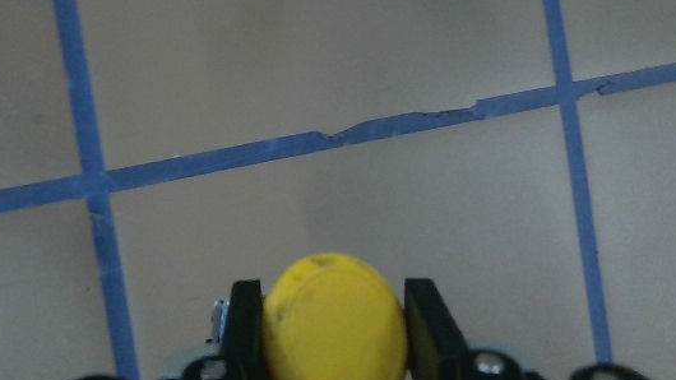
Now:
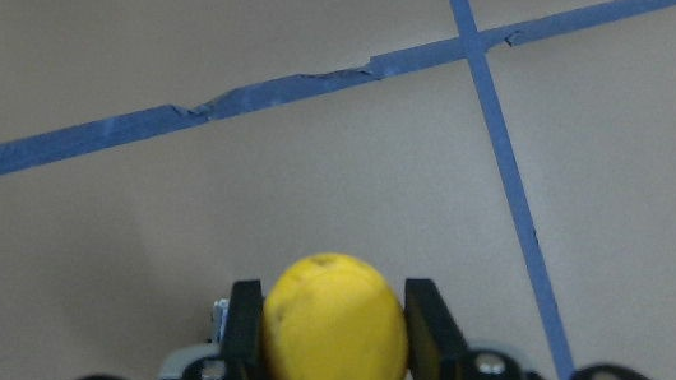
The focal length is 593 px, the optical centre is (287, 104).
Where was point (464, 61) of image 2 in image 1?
[556, 107]
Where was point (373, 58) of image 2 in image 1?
[478, 101]
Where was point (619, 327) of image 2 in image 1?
[659, 335]
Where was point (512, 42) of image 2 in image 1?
[602, 92]
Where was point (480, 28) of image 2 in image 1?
[575, 79]
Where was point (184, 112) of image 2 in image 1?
[326, 138]
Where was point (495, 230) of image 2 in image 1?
[562, 247]
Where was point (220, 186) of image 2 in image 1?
[347, 195]
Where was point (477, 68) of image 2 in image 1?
[567, 113]
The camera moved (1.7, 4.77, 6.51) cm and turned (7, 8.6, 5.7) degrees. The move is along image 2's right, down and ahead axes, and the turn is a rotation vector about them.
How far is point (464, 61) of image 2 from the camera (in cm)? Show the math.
Same point in image 1: (556, 107)
Lens distortion: small
Without the rotation = (556, 107) rotated by (-7, -8.6, -5.7) degrees = (459, 156)
Disparity in y = 156 - 61 = 95 px
Pixels from centre = 156 - 104 = 52 px
Depth = (focal length * move down - pixels from centre * move ahead) / disparity = (593 * 4.77 - 52 * 6.51) / 95 = (2828.61 - 338.52) / 95 = 2490.09 / 95 = 26.2 cm
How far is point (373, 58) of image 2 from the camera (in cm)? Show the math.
Same point in image 1: (478, 101)
Lens distortion: small
Without the rotation = (478, 101) rotated by (-7, -8.6, -5.7) degrees = (387, 158)
Disparity in y = 158 - 58 = 100 px
Pixels from centre = 158 - 104 = 54 px
Depth = (focal length * move down - pixels from centre * move ahead) / disparity = (593 * 4.77 - 54 * 6.51) / 100 = (2828.61 - 351.54) / 100 = 2477.07 / 100 = 24.8 cm
